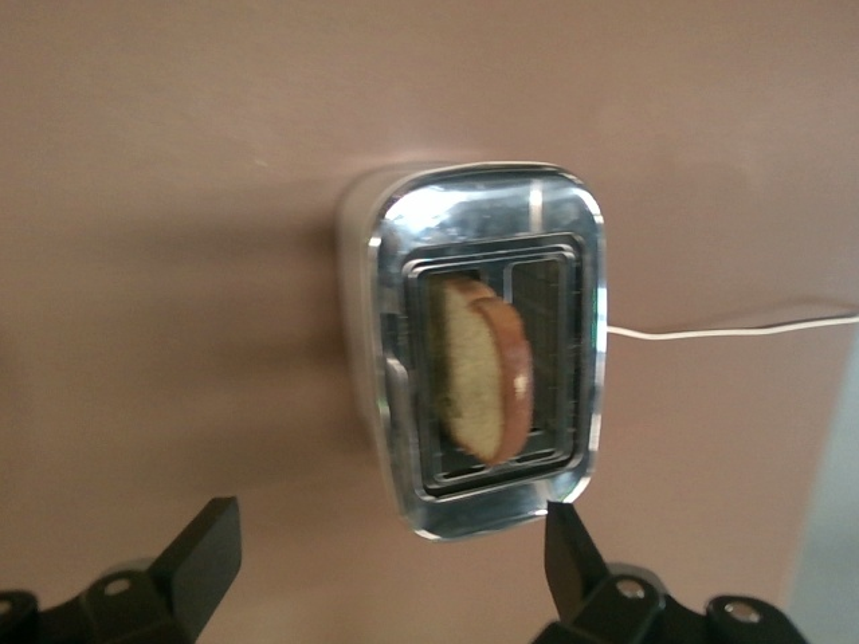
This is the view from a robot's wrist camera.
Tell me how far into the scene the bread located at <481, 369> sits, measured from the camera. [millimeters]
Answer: Roughly 289 millimeters from the viewpoint.
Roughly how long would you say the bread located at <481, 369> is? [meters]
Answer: Roughly 0.111 meters.
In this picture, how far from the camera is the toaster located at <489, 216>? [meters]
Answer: 0.300 meters or so.
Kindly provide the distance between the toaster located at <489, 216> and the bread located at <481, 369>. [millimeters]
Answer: Close to 88 millimeters.
